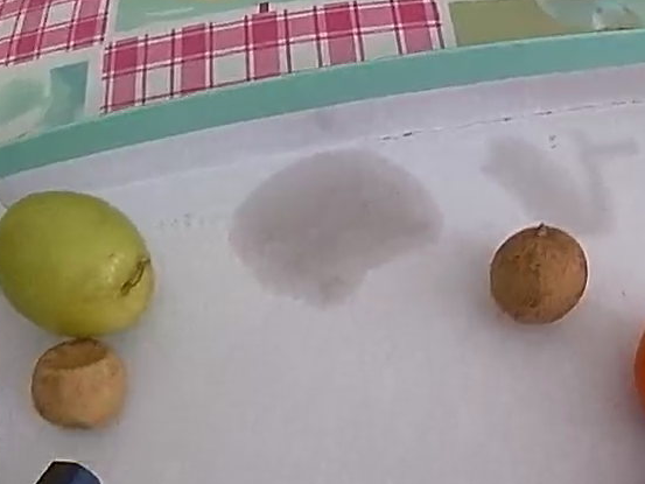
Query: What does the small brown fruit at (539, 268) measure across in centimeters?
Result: 2.5
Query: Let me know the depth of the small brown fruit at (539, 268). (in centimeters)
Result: 17.4
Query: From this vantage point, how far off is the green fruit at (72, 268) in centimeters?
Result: 17.2
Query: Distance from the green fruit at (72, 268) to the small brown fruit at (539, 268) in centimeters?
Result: 11.8
